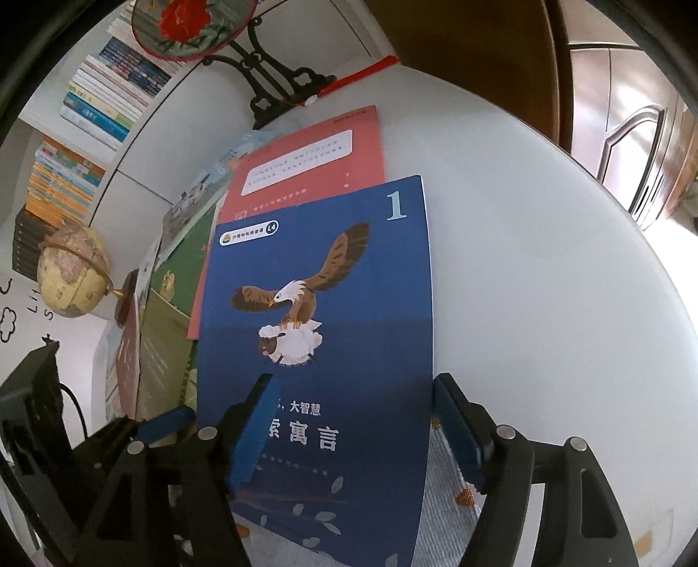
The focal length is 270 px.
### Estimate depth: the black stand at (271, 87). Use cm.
29.9cm

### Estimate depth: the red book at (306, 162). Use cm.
21.7cm

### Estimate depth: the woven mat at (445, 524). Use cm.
9.4cm

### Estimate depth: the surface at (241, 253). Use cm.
18.6cm

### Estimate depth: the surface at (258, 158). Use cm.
25.7cm

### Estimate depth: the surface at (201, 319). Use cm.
18.5cm

